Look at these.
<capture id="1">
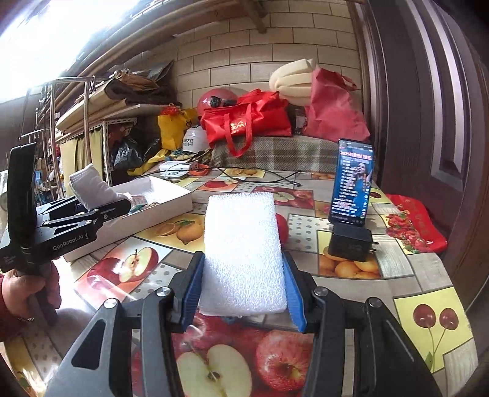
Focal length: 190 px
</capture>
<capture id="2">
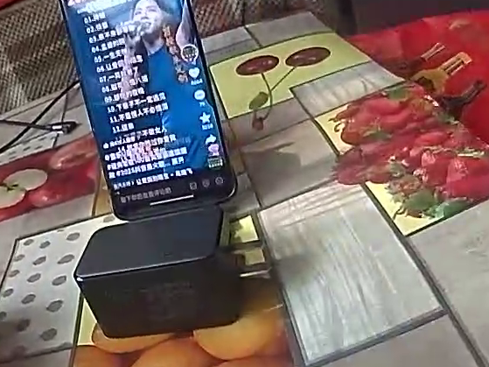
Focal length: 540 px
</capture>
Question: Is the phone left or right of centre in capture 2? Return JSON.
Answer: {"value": "left"}

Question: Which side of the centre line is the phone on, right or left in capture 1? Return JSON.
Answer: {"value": "right"}

